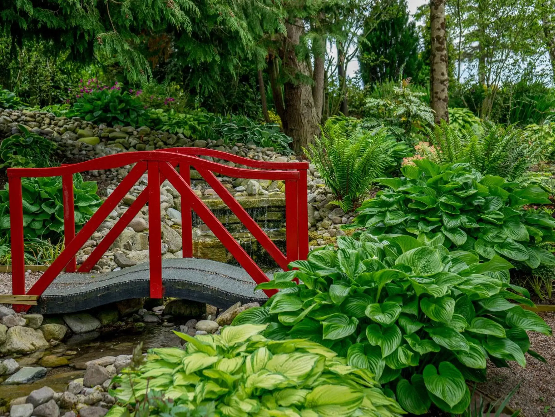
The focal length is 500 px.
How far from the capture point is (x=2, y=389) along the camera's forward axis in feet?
8.71

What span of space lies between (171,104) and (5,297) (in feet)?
22.4

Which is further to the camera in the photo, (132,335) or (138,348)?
(132,335)

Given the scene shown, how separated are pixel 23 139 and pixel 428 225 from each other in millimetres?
5531

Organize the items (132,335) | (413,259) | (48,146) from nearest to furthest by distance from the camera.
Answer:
(413,259)
(132,335)
(48,146)

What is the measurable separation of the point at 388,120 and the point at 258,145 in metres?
2.20

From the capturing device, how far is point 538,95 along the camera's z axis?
11879 mm

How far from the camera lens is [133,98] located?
30.1ft

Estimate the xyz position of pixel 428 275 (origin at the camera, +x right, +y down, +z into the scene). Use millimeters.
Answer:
(638, 282, 2124)

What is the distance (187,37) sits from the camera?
5.93 m

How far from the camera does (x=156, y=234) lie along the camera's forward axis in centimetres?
334

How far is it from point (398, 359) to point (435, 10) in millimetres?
6937

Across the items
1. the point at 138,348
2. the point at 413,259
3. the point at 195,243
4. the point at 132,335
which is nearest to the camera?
the point at 138,348

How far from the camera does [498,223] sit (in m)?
3.53

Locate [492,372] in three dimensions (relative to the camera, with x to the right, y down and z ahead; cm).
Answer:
(110, 84, 256)

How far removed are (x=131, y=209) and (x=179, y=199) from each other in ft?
10.0

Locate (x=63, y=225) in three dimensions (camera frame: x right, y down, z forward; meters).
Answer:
(-2.14, 0.17, 5.01)

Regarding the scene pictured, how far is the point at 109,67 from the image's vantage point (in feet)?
39.5

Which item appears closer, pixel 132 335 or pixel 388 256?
pixel 388 256

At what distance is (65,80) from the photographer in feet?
41.2

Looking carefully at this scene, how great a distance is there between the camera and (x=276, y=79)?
27.2 ft

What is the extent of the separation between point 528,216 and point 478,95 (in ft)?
33.0
